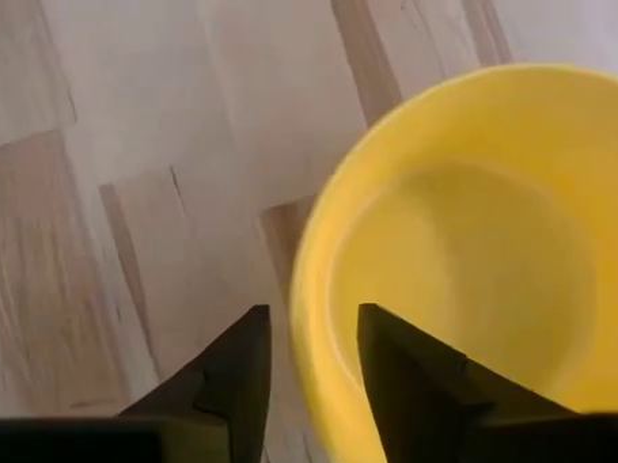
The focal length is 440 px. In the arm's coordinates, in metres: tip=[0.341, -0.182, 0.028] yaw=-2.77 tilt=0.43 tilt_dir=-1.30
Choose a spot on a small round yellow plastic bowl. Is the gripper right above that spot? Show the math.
Small round yellow plastic bowl: pixel (507, 219)
Going straight down, the gripper lands at: (308, 312)
Error right in the picture ≈ 0.067 m
Error up in the picture ≈ 0.031 m
Picture right, in the arm's axes = (cos(yaw), sin(yaw)) = (cos(-2.77), sin(-2.77)) = (-0.932, -0.363)
Picture up, in the arm's axes = (-sin(yaw), cos(yaw)) = (0.363, -0.932)
Move = error right · picture right + error up · picture up = 0.067 · (-0.932, -0.363) + 0.031 · (0.363, -0.932) = (-0.051, -0.053) m
Target = tip + move = (0.341, -0.182) + (-0.051, -0.053) = (0.290, -0.235) m
Length of the move = √((-0.051)² + (-0.053)²) = 0.074 m
Lined up (within 0.02 m)? 0.074 ≥ 0.02, so no
